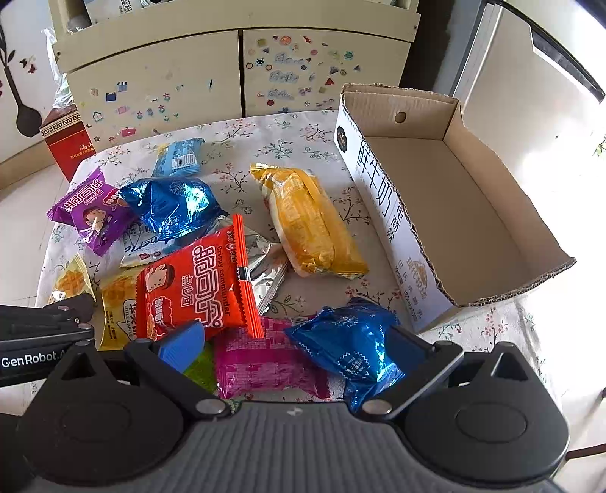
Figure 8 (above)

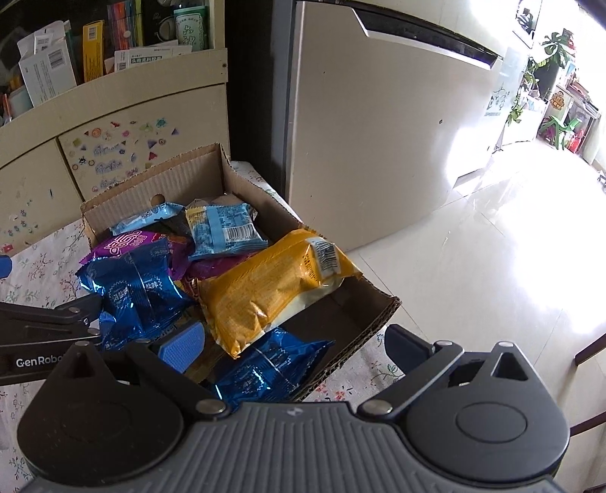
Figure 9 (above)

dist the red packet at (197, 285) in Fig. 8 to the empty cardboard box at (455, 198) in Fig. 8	320 millimeters
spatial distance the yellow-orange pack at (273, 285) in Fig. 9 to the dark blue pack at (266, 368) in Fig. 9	58 millimeters
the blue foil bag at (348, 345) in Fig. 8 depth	169 millimeters
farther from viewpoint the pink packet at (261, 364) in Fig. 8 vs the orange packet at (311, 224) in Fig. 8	the orange packet
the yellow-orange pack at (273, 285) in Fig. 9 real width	54 millimeters
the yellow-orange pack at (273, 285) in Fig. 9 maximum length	114 millimeters
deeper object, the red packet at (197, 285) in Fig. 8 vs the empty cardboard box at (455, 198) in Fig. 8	the empty cardboard box
